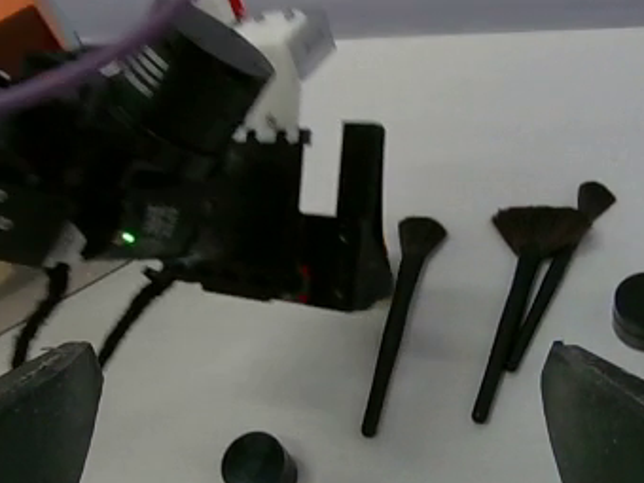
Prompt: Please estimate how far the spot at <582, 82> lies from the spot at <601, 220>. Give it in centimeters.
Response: Roughly 15.7 cm

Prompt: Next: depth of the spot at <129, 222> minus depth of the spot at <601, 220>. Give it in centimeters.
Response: Roughly -26.7 cm

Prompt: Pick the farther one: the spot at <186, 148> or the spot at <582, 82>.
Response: The spot at <582, 82>

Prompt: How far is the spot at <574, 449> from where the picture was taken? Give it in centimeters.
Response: Roughly 12.9 cm

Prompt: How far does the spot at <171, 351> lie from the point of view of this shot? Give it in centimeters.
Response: Roughly 60.6 cm

